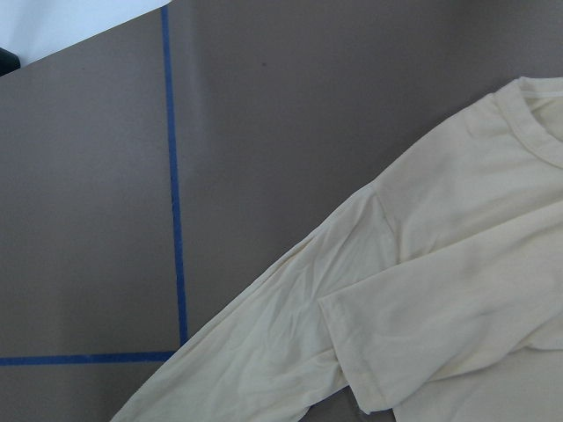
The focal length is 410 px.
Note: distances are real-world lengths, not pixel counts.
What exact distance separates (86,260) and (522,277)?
45.3cm

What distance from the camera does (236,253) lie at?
0.41 metres

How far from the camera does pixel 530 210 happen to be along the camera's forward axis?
311 millimetres

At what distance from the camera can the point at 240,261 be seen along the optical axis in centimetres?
40.5

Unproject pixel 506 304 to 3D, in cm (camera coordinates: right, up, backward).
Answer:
(16.9, -7.2, -30.7)

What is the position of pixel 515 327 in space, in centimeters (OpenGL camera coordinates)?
(17.3, -8.7, -30.1)

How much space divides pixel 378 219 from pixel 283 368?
161mm

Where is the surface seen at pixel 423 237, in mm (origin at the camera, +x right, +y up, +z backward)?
(118, -23, -340)

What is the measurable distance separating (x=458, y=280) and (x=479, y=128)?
0.12 m

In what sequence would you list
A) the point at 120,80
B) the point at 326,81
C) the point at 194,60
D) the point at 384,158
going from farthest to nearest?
the point at 120,80 > the point at 194,60 > the point at 326,81 > the point at 384,158

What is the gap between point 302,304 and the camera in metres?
0.37

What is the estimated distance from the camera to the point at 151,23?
1.605ft

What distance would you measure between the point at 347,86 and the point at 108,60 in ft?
1.04

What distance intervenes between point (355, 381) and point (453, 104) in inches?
9.81

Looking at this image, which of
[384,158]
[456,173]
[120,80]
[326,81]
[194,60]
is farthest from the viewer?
[120,80]

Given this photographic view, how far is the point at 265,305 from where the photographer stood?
1.274 ft

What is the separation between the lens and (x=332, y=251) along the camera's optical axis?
369 millimetres

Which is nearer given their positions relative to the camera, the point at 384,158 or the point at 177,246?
the point at 384,158

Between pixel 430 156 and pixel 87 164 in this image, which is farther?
pixel 87 164

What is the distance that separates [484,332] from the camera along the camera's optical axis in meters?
0.31

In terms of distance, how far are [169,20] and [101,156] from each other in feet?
0.59

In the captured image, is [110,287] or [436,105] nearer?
[436,105]

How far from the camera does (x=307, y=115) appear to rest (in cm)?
39.5
